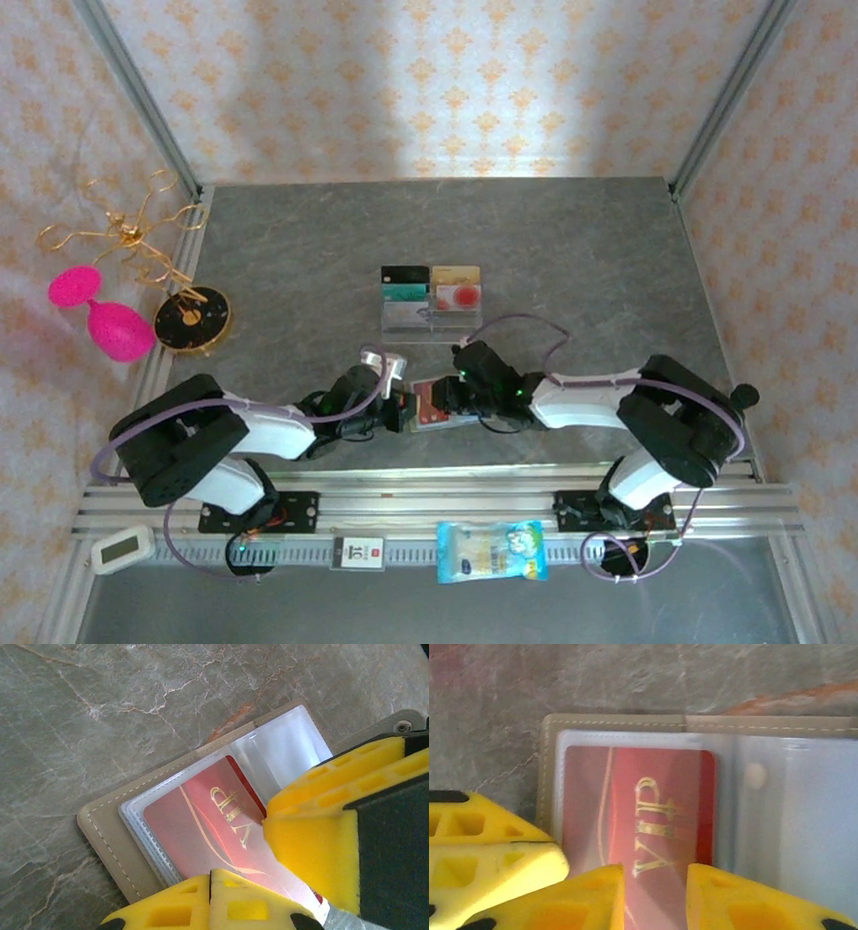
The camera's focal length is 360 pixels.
To point right at the red VIP credit card at (654, 796), I need to shift 1 millimetre left and 13 millimetres up.
Ignoring sideways offset, the red VIP credit card at (654, 796) is ahead of the fingertips along the approach axis by 21 millimetres.
